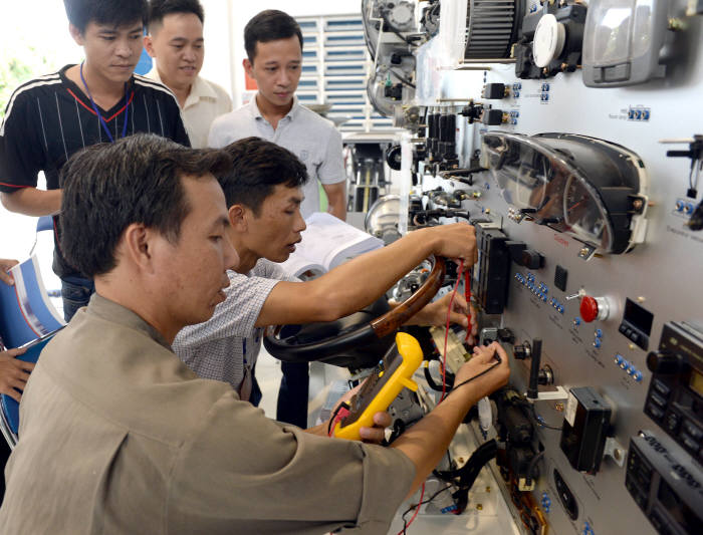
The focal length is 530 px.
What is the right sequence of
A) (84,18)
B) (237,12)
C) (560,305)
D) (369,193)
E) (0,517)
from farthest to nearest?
1. (237,12)
2. (369,193)
3. (84,18)
4. (560,305)
5. (0,517)

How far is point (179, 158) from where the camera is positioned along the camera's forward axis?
908mm

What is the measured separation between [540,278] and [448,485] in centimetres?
63

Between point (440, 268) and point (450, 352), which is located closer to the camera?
point (440, 268)

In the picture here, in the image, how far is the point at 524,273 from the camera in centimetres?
141

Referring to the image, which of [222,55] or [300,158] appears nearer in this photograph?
[300,158]

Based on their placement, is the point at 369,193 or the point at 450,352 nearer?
the point at 450,352

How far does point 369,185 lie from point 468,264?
3.52m

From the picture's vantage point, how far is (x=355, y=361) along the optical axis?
1570mm

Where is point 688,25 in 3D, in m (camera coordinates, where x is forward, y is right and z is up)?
(0.75, 0.48, 0.34)

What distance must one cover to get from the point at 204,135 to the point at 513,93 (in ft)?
6.03

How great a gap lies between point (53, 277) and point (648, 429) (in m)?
5.13

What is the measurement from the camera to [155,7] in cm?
251

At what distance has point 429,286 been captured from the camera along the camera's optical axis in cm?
139

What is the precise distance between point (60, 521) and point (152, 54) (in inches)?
95.9

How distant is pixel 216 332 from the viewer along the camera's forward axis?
140 cm

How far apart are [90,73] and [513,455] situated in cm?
185

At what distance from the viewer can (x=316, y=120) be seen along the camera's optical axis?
2697mm

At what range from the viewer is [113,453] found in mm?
733

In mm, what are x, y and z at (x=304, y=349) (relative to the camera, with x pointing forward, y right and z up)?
(1369, -120, -212)

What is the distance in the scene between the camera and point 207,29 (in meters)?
7.06

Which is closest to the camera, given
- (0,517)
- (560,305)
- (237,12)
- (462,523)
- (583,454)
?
(0,517)

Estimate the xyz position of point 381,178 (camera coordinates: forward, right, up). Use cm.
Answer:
(511, 28, 86)
